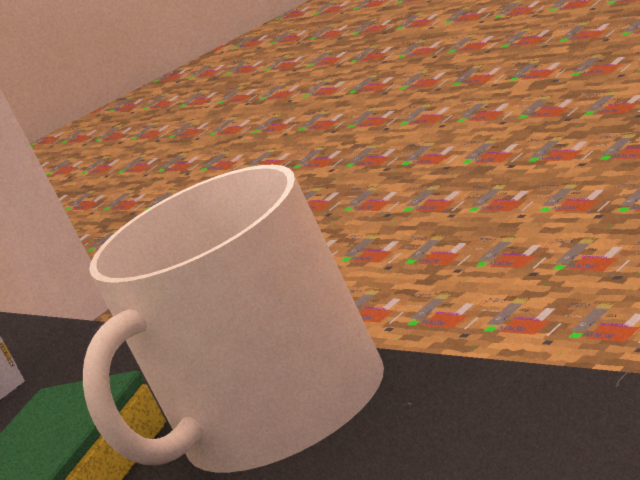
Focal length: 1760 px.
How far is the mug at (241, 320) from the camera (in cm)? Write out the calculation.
Real size ~ 11.2 cm
Edges: (85, 394), (340, 274)
Size in the image = sqrt((340 - 85)**2 + (394 - 274)**2) = 282 px
Depth = focal length * real size / size in the image = 1760 * 11.2 / 282 = 69.9 cm
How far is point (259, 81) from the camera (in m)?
3.88
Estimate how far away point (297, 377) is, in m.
0.67
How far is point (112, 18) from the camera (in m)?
4.25
